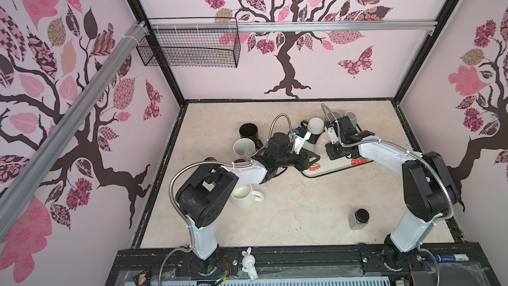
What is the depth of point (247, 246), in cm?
78.0
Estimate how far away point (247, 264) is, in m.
0.723
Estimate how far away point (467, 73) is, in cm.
82.5
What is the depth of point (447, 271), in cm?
74.0
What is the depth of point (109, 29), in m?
0.744
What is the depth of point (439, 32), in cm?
95.3
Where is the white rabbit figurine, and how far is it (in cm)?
(248, 259), 73.6 cm
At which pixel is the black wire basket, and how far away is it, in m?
(178, 42), 0.962 m
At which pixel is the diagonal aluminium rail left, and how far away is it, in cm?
(139, 31), 84.5 cm
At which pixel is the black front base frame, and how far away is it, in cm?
(437, 270), 73.0 cm
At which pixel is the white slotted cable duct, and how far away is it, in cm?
(377, 284), 72.1 cm
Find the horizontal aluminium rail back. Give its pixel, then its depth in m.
(281, 26), 0.945 m
